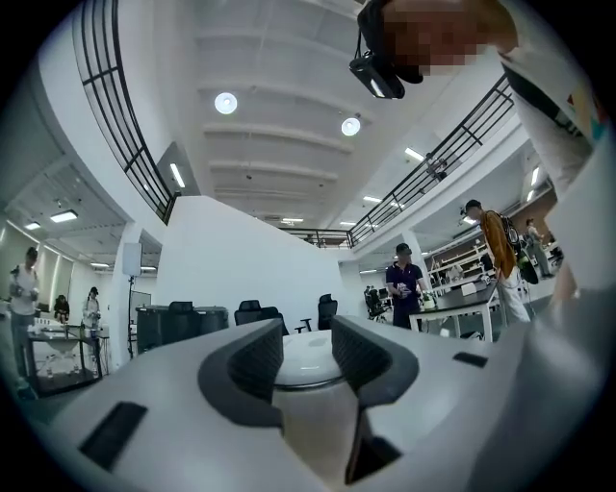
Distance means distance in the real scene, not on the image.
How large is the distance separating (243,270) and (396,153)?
6621 millimetres

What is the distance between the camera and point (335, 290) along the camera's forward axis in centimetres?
328.2

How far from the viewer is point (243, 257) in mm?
2873

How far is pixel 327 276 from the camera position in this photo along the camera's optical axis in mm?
3378

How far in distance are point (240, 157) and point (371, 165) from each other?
5.34m

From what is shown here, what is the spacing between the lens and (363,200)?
286.46 inches

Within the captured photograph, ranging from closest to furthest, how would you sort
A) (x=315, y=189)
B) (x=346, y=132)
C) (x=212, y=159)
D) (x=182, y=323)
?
1. (x=182, y=323)
2. (x=346, y=132)
3. (x=212, y=159)
4. (x=315, y=189)

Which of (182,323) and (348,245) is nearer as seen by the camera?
(182,323)

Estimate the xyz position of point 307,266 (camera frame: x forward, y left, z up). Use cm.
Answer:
(329.8, -1.0, -46.6)

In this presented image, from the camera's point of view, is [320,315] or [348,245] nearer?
[320,315]

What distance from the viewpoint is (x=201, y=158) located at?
4.00 m

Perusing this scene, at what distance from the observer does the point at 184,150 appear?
9.703ft

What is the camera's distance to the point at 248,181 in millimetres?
6050

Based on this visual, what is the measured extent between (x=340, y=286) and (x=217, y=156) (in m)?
6.39

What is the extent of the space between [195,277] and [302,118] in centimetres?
564.4

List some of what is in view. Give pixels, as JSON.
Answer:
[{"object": "kettle", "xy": [313, 423]}]

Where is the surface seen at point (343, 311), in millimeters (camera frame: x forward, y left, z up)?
(3096, -819, -1495)

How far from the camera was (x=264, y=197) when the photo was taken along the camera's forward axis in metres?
7.13
